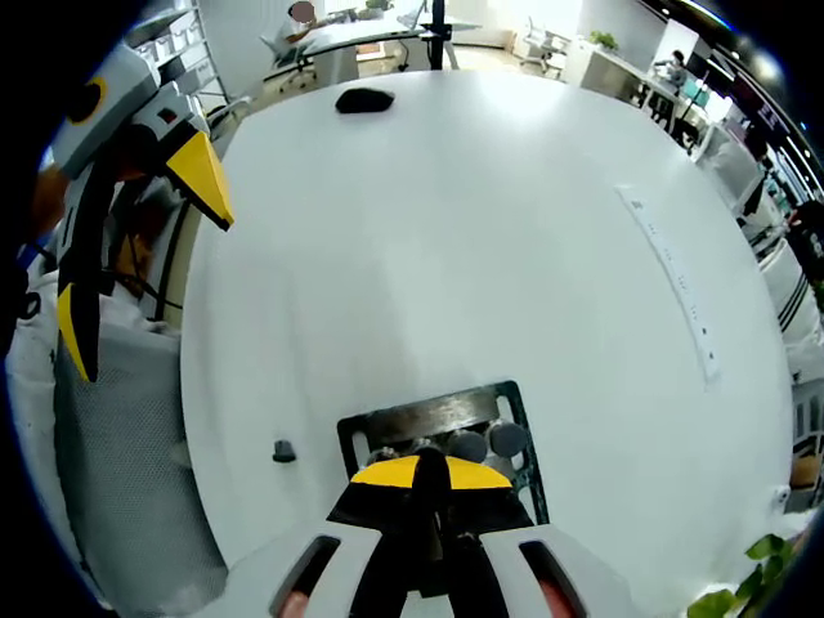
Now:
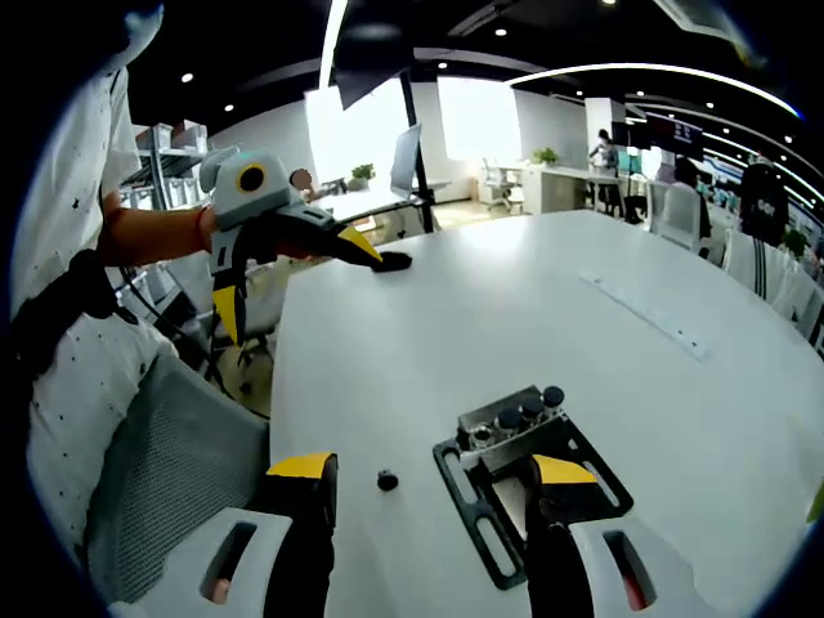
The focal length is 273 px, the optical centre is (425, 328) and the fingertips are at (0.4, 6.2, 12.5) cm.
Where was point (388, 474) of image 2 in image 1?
[285, 448]
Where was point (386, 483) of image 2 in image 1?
[283, 458]
